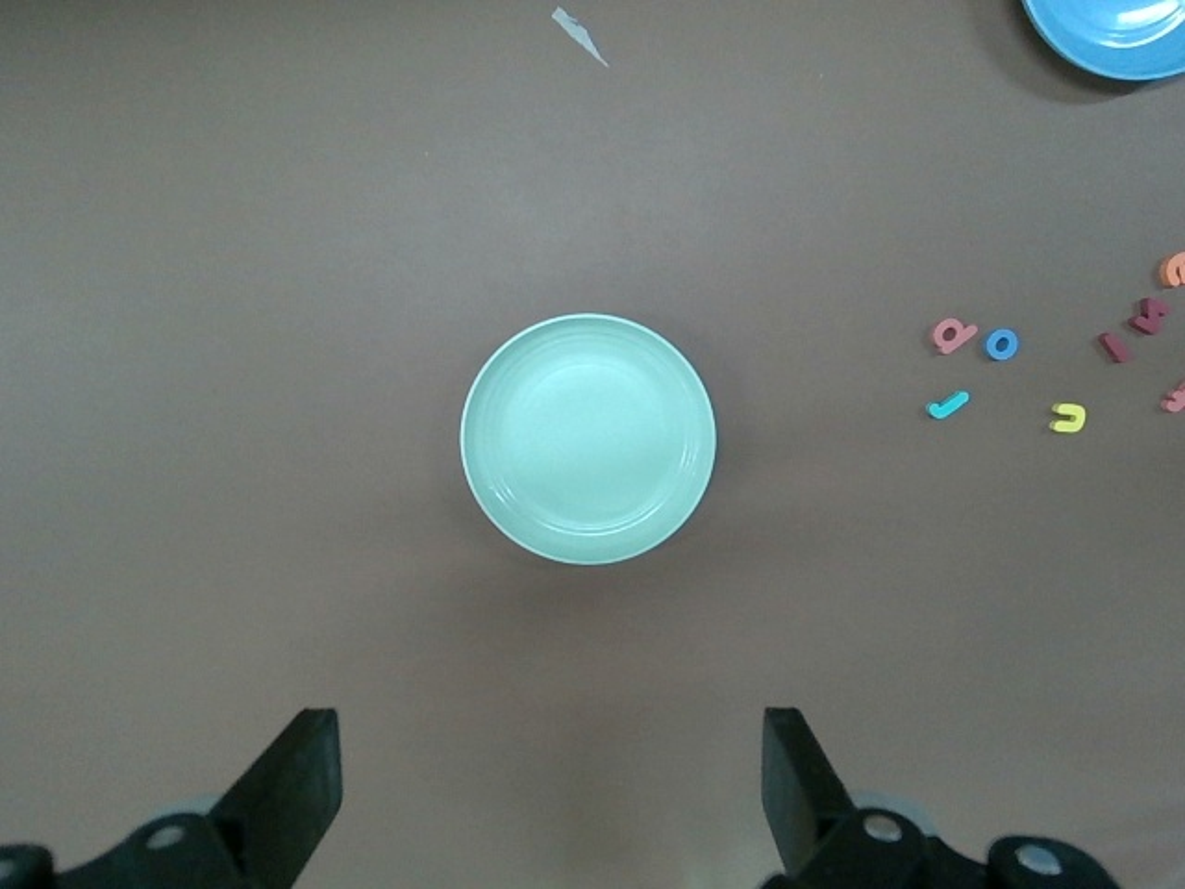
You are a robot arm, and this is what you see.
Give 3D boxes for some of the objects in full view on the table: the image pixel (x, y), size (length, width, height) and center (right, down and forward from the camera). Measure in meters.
mint green plate: [587, 439]; [0.192, 0.192, 0.021]; [-0.003, -0.003, 0.572] m

